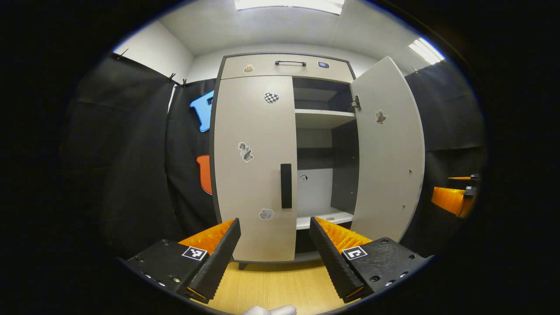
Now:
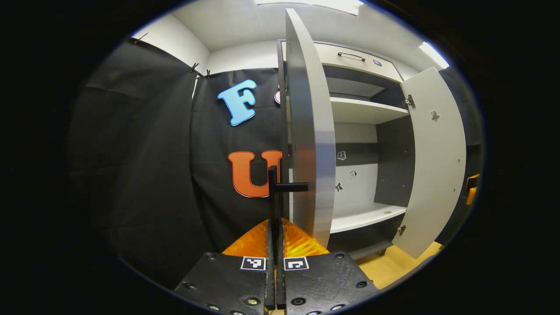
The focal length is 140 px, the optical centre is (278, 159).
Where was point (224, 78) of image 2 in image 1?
[197, 87]
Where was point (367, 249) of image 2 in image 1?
[319, 253]
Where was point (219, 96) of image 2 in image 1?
[191, 105]
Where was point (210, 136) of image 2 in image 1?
[182, 141]
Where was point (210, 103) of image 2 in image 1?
[184, 111]
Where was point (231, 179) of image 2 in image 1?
[199, 179]
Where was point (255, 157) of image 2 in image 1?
hidden
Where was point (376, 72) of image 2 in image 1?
[317, 76]
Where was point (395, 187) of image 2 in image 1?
[345, 194]
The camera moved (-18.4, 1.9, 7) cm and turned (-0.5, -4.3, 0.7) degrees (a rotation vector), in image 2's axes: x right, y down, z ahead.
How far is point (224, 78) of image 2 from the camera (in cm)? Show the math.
In image 1: (197, 87)
Lens distortion: too large to triangulate
Depth by eye ≈ 77.4 cm
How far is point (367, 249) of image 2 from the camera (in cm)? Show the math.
In image 1: (319, 253)
Lens distortion: too large to triangulate
Depth by eye ≈ 43.3 cm
